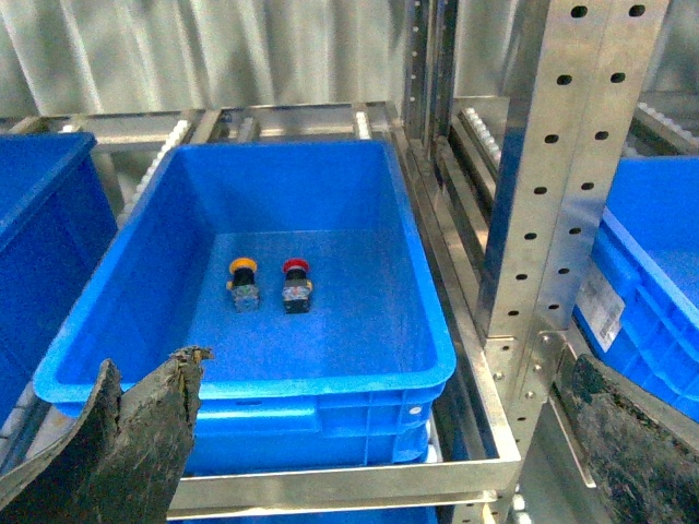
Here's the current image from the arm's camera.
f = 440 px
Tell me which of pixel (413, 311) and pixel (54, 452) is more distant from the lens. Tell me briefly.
Of pixel (413, 311) and pixel (54, 452), the more distant from the viewpoint is pixel (413, 311).
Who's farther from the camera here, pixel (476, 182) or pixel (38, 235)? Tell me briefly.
Checking pixel (476, 182) against pixel (38, 235), the farther from the camera turns out to be pixel (476, 182).
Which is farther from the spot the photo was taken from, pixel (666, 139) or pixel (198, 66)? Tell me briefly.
Of the pair pixel (666, 139) and pixel (198, 66), the one farther out is pixel (198, 66).
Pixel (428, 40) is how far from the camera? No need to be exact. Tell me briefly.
Measured from the camera, pixel (428, 40) is 96cm away.
